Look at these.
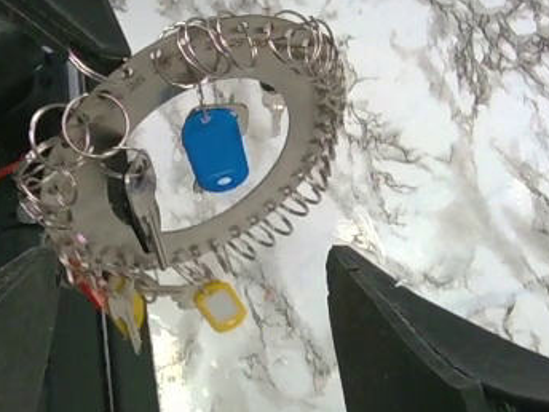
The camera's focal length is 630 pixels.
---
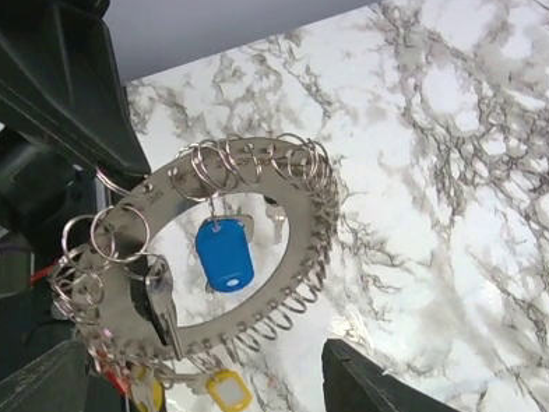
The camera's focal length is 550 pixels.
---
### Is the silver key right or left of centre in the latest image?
left

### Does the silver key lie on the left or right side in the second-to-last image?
left

